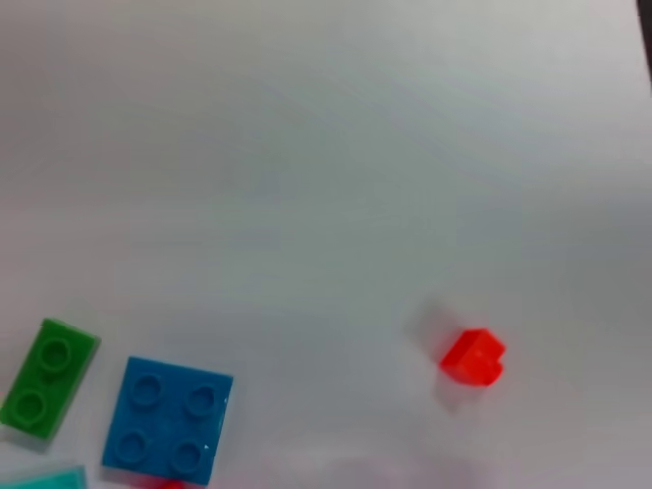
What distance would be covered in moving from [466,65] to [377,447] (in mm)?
134

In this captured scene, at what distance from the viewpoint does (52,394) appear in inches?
6.94

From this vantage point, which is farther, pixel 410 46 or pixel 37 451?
pixel 410 46

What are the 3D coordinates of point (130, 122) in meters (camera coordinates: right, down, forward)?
(-0.060, -0.040, 0.201)

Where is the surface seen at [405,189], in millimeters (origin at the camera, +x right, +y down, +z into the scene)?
(29, -20, 211)

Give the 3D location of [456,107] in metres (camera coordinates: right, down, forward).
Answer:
(0.048, -0.049, 0.218)

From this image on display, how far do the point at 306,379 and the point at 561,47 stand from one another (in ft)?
0.492

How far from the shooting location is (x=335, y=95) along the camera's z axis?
212 mm

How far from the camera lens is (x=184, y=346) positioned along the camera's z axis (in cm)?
19.2

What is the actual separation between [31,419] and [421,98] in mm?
158

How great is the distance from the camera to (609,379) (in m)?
0.211

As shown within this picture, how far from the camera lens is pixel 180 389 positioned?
0.182 metres

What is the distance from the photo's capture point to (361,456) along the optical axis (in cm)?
19.5

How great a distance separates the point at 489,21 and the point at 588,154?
0.059m

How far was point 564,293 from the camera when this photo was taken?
0.699 ft

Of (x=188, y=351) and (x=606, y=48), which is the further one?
(x=606, y=48)

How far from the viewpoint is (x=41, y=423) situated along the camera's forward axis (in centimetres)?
17.5

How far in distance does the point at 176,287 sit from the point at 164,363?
0.079ft

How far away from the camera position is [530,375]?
0.680 feet

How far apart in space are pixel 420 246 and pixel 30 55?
0.140 m
